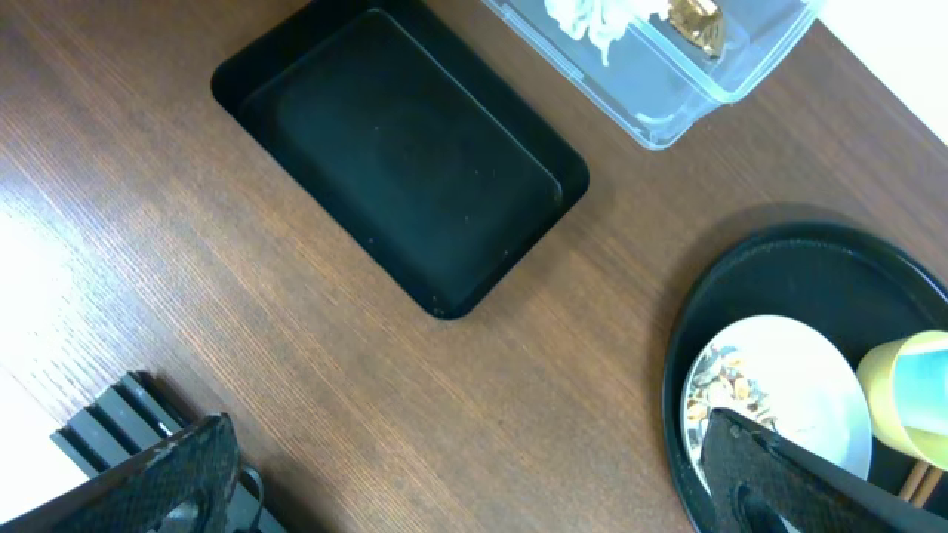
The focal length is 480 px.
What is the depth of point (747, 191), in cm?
47.9
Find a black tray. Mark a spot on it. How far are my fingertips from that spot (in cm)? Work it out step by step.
Where the fingertips would meet: at (470, 437), depth ≈ 9.5 cm
Black tray: at (416, 147), depth ≈ 42.1 cm
Ahead = object depth − fingertip depth = 42.1 − 9.5 = 32.6 cm
Right of the fingertips ≈ -5.0 cm
Down from the fingertips ≈ -13.9 cm
Distance = √(ahead² + right² + down²) = √(32.6² + (-5.0)² + (-13.9)²) = 35.8 cm
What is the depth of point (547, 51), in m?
0.464
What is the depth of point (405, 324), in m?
0.390
